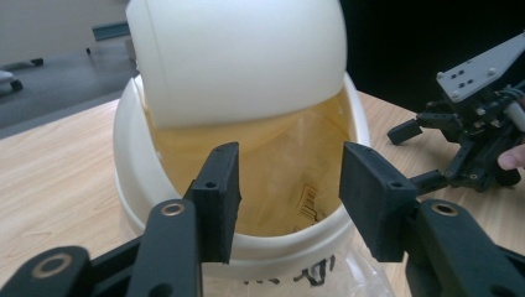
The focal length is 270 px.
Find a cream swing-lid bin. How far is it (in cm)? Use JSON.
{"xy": [243, 81], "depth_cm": 10.1}
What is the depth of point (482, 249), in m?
0.053
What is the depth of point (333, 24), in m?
0.117
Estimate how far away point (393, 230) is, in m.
0.072
